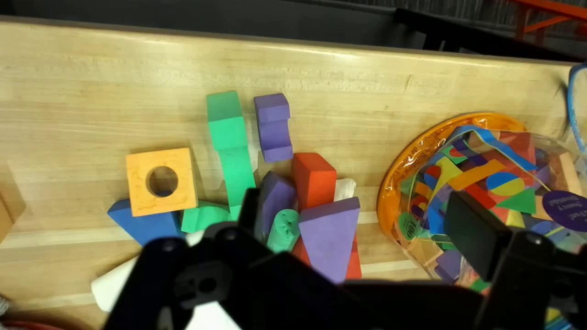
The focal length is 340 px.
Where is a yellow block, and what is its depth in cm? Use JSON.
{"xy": [147, 204], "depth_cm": 40.0}
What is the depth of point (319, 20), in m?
1.386
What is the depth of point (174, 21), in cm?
127.1
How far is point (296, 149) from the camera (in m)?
0.474
